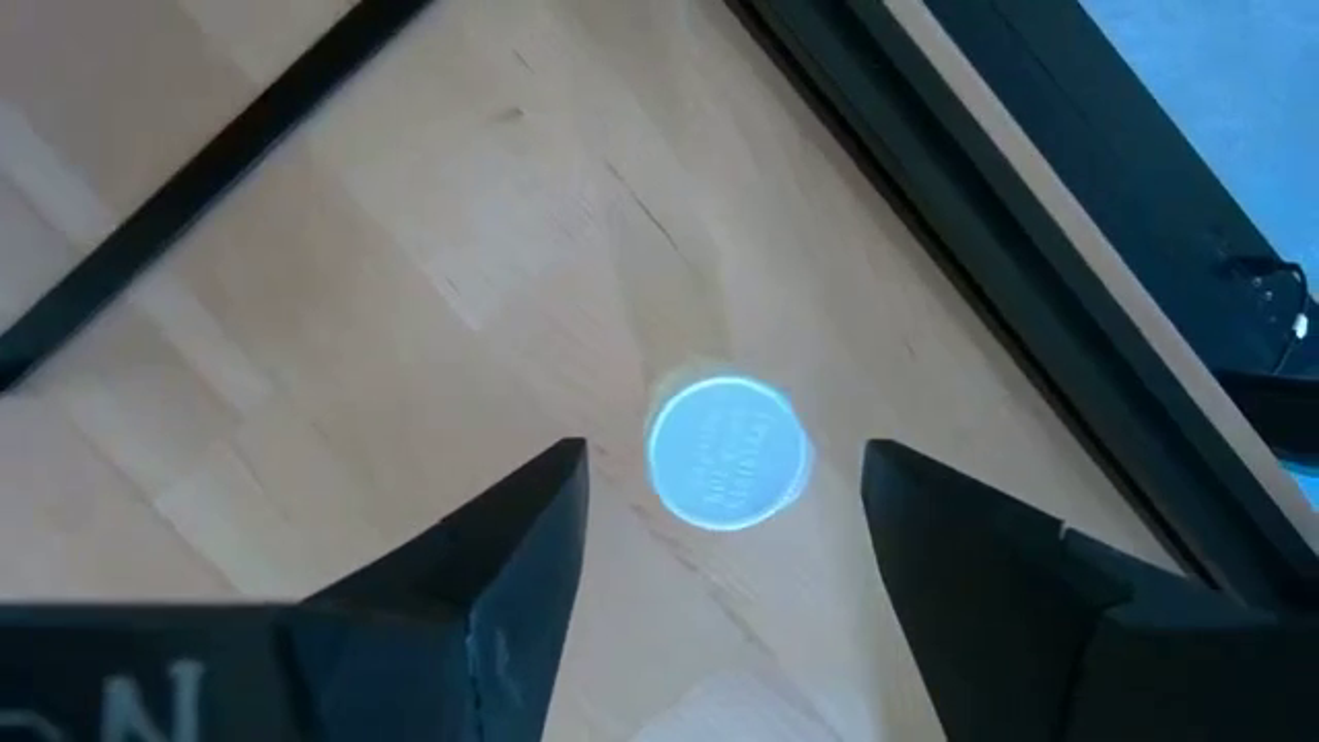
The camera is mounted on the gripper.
Operator: Does the white cap measure wider than 60 millimetres across? Return a boolean.
Robot: False
